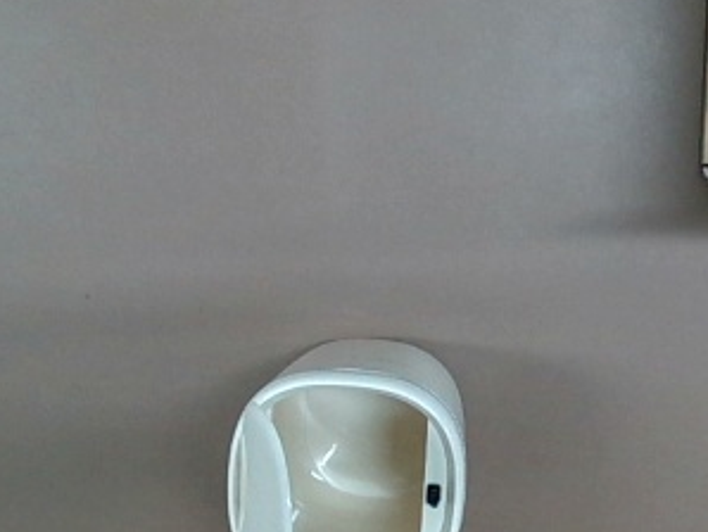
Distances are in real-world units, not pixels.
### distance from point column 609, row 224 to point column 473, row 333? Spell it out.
five inches

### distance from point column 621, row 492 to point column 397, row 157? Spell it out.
eleven inches

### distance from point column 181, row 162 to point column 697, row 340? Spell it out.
fifteen inches

